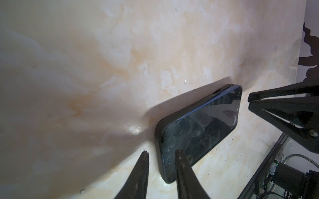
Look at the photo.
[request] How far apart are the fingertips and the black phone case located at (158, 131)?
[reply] 21mm
